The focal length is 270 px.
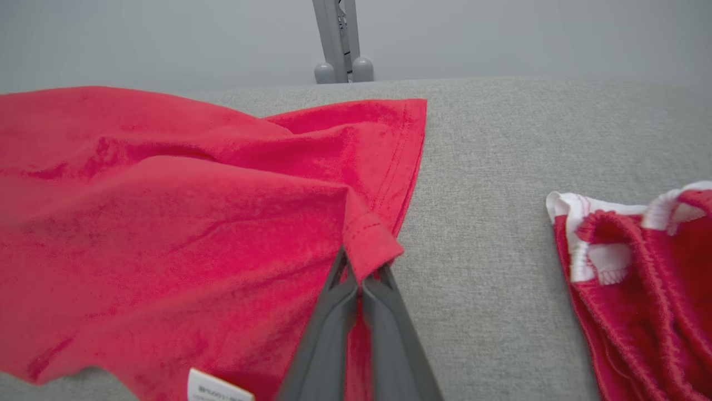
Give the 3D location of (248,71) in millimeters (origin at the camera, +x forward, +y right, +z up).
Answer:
(515, -203, 241)

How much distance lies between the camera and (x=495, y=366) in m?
0.119

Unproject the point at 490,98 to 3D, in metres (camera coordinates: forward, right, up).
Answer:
(0.238, 0.118, 0.088)

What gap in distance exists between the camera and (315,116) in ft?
0.679

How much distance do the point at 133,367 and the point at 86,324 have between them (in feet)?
0.132

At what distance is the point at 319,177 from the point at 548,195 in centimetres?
14.2

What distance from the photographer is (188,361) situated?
118 mm

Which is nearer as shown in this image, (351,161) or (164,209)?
(164,209)

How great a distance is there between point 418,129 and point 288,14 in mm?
363

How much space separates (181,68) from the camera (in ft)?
1.705

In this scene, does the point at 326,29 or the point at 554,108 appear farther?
the point at 326,29

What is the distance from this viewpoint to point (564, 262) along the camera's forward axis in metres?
0.137

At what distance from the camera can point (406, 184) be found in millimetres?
176

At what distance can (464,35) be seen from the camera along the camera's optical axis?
0.433 metres

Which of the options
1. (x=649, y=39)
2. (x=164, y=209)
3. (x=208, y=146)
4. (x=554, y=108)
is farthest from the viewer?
(x=649, y=39)

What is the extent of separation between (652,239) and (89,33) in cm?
78.1

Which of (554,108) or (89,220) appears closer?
(89,220)

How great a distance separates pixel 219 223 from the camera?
15.0cm

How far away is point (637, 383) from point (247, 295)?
169 millimetres

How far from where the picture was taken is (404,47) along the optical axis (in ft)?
1.519

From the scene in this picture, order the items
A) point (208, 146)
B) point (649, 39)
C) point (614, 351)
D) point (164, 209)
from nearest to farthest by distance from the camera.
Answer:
1. point (614, 351)
2. point (164, 209)
3. point (208, 146)
4. point (649, 39)

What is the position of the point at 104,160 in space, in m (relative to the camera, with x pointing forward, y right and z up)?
(0.173, -0.163, 0.025)

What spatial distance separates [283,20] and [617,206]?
48.6 centimetres
